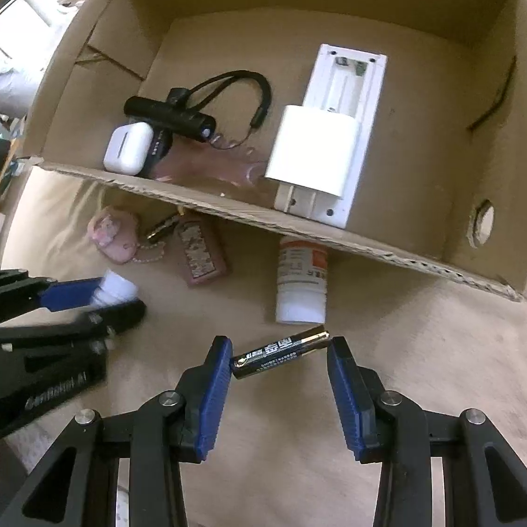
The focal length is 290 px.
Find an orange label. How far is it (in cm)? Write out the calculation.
Position in the image: (301, 282)
Edge pixels: (276, 280), (326, 281)
Span in pixels = √((326 − 276)² + (281 − 280)²) = 50 px
True span ≈ 2.6 cm
Depth = focal length × true span / span in pixels = 290 × 2.6 / 50 = 15.1 cm
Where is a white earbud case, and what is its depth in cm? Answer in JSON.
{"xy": [128, 148], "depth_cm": 17.9}
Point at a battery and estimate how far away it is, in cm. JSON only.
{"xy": [281, 353], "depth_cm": 11.8}
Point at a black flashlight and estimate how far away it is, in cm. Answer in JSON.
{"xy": [169, 114], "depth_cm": 17.1}
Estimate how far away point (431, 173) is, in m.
0.16
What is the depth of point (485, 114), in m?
0.12
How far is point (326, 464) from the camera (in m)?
0.14
